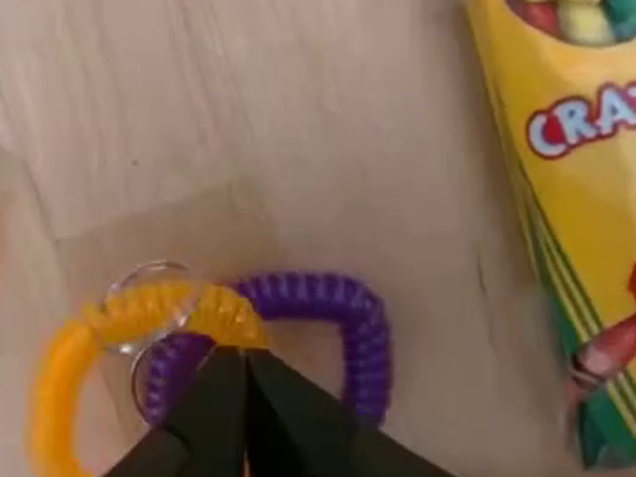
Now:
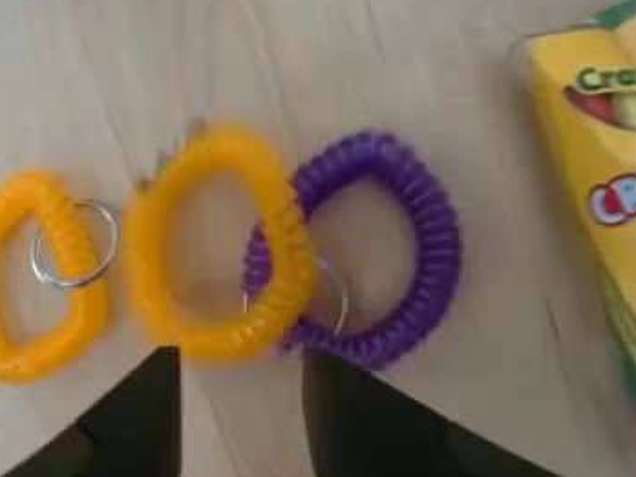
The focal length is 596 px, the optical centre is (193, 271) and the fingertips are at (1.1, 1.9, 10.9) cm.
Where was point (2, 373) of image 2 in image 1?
out of view
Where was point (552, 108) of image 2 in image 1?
[490, 17]
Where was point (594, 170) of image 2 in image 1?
[535, 93]
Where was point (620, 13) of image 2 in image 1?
out of view
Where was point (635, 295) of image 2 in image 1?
[571, 239]
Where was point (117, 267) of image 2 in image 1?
out of view
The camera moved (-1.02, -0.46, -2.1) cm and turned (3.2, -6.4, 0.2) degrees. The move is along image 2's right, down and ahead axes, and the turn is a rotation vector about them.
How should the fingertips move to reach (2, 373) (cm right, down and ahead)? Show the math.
Same point in image 1: out of view, so can't triangulate
Depth by eye ≈ 16.2 cm
Right of the camera = (x - centre x) × depth / focal length = (2 - 193) × 16.2 / 596 = -5.2 cm
Down from the camera = (y - centre y) × depth / focal length = (373 - 271) × 16.2 / 596 = 2.8 cm
Offset = (right, down, depth) - fingertips = (-5.2, 2.8, 16.2) - (1.1, 1.9, 10.9) = (-6.3, 0.9, 5.3) cm
Is that point where the fingertips would close? no
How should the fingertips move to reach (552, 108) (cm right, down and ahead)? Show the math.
Same point in image 1: (490, 17)
Lens distortion: small
With the camera's turn undone = (490, 17) rotated by (-3.2, 6.4, -0.2) degrees = (569, 39)
Parallax in y = 39 - 108 = -69 px
Pixels from centre = 39 - 271 = -232 px
Depth = (focal length × move down - pixels from centre × move ahead) / parallax = (596 × (-0.46) - (-232) × (-2.1)) / (-69) = (-274.16 - 487.2) / (-69) = -761.36 / (-69) = 11.0 cm
Right of the camera = (x - centre x) × depth / focal length = (552 - 193) × 11.0 / 596 = 6.6 cm
Down from the camera = (y - centre y) × depth / focal length = (108 - 271) × 11.0 / 596 = -3.0 cm
Offset = (right, down, depth) - fingertips = (6.6, -3.0, 11.0) - (1.1, 1.9, 10.9) = (5.5, -4.9, 0.1) cm
Is that point where the fingertips would close? no
